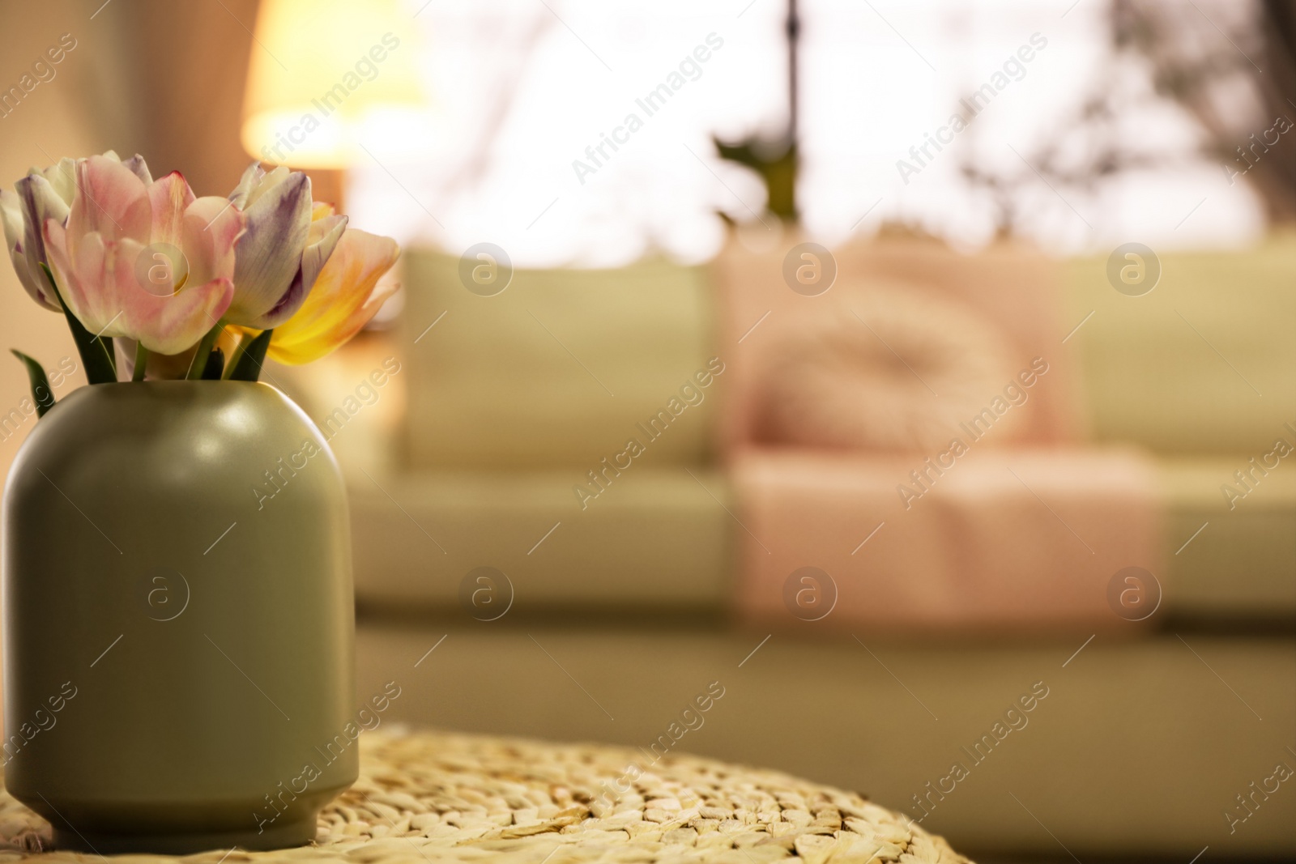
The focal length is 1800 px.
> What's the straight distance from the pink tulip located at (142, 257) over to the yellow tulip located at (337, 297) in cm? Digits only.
7.3
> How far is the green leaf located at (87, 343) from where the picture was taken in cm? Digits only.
63.1
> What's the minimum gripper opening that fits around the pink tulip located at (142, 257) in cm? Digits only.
6.1
